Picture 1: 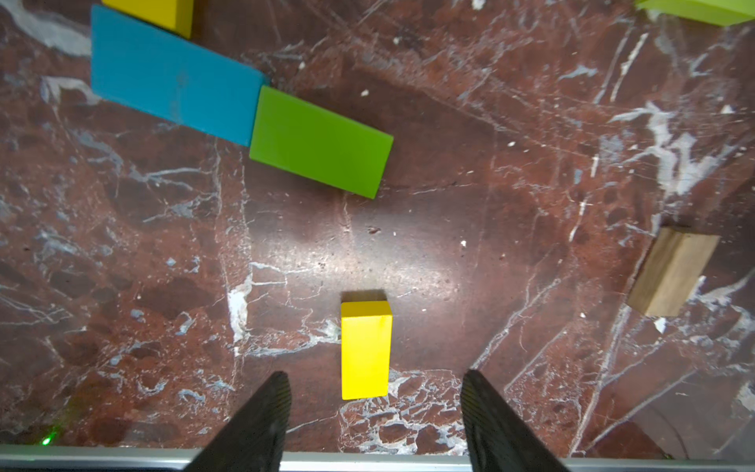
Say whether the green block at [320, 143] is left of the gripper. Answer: yes
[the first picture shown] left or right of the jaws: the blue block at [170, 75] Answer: Confirmed: left.
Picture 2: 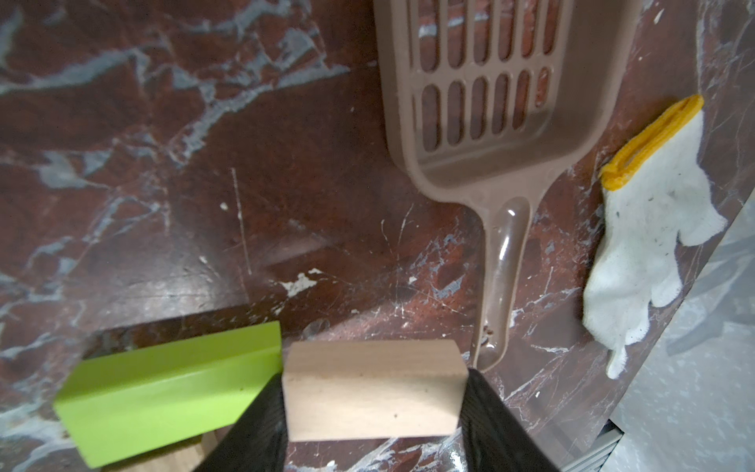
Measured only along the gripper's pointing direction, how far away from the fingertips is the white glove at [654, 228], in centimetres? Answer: 9.4 cm more.
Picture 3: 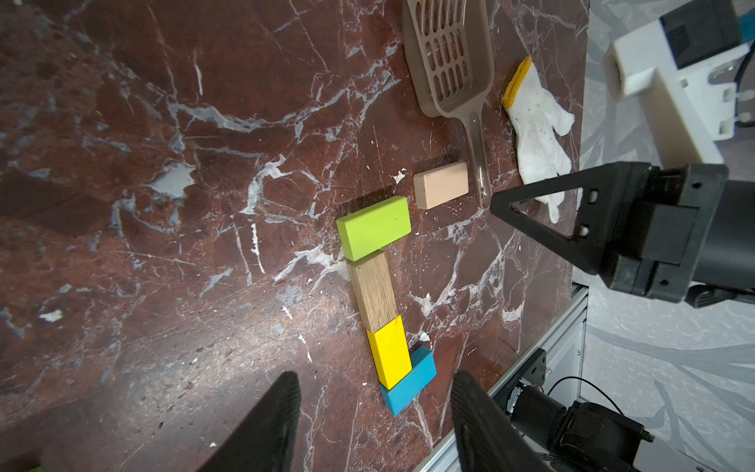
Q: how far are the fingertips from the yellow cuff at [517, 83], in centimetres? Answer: I'd put it at 33.1 cm.
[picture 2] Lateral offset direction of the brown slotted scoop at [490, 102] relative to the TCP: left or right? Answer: Pretty sure it's right.
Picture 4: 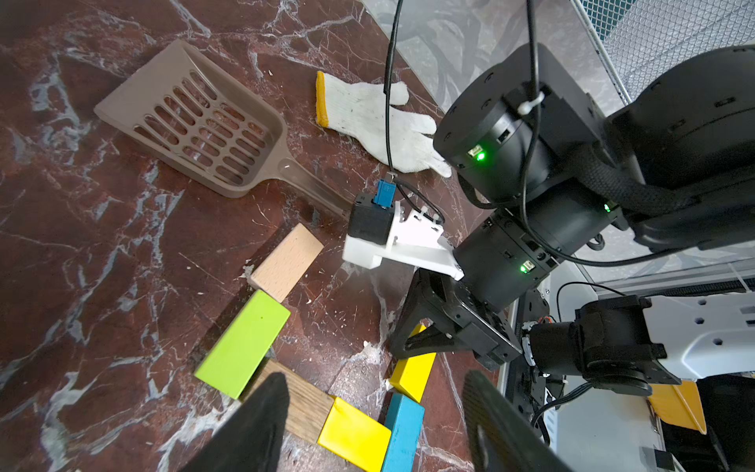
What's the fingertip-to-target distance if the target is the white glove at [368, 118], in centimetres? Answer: About 29.7 cm straight-line.
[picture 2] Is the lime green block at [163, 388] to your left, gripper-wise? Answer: yes
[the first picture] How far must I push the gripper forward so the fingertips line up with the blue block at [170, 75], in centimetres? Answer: 5.9 cm.
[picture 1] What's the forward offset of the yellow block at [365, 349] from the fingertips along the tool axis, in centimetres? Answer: 5.2 cm along the approach axis.
